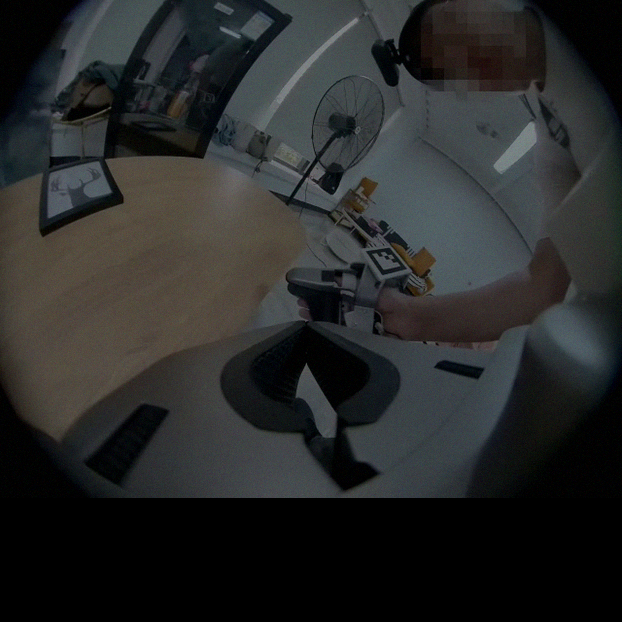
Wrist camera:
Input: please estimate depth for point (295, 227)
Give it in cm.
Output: Depth: 47cm.
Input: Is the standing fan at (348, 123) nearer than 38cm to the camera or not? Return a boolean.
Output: False
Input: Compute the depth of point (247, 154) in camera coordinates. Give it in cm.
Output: Estimated at 115cm.
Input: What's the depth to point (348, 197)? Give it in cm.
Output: About 269cm from the camera.
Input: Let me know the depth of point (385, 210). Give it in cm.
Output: Its depth is about 297cm.
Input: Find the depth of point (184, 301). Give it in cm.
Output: That's 14cm.
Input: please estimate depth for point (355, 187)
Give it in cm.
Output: Maybe 260cm.
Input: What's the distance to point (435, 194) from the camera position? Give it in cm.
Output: The camera is 236cm from point (435, 194).
